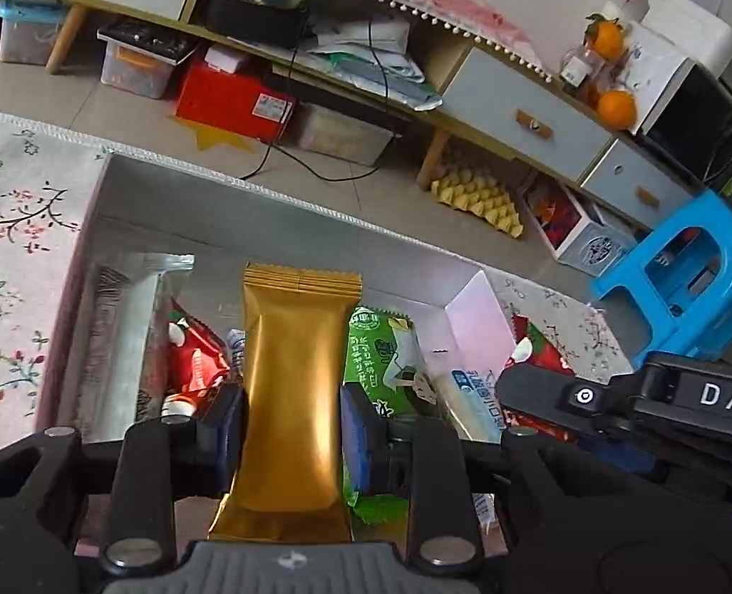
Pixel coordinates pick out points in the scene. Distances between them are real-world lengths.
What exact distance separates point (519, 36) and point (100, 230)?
105.7 cm

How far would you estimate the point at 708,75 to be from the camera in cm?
103.6

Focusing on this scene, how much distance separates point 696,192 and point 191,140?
4.506 ft

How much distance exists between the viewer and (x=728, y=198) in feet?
4.558

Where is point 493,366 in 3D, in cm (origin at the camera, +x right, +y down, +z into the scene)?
(8.1, 4.4, 32.7)

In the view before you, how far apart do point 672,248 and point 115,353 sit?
165.9 cm

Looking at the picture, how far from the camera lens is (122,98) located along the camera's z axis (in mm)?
930

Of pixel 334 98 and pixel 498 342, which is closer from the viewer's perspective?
pixel 498 342

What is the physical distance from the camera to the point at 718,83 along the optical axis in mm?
1048

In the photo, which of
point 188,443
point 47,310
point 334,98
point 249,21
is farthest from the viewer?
point 334,98

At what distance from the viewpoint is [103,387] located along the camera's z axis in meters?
0.174

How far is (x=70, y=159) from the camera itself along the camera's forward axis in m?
0.281

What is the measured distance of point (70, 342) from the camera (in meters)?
0.179

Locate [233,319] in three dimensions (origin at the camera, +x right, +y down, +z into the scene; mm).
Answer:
(-69, 12, 271)

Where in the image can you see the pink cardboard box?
(473, 303)

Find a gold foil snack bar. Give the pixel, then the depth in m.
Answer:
(294, 401), 0.140 m

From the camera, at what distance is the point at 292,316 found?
0.489ft

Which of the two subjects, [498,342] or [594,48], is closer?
[498,342]

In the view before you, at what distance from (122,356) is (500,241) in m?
1.210
